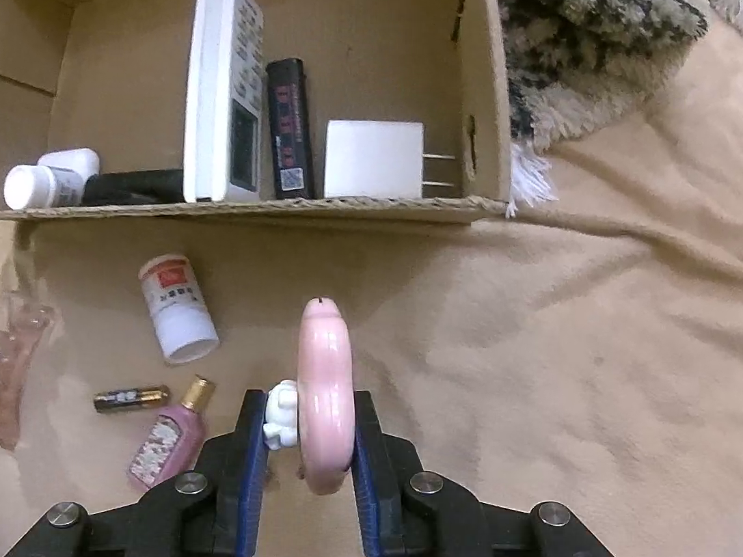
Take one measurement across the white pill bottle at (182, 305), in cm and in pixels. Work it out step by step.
Actual size ≈ 2.6 cm
Edge pixels: (150, 318), (203, 298)
Apparent size = √((203 − 150)² + (318 − 298)²) = 57 px
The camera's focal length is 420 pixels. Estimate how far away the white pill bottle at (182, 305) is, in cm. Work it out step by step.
Depth = focal length × actual size / apparent size = 420 × 2.6 / 57 = 19.2 cm
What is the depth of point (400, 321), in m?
0.178
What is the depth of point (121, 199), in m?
0.209
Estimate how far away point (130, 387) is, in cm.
20.1
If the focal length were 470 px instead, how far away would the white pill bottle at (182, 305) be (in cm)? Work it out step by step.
Depth = focal length × actual size / apparent size = 470 × 2.6 / 57 = 21.4 cm
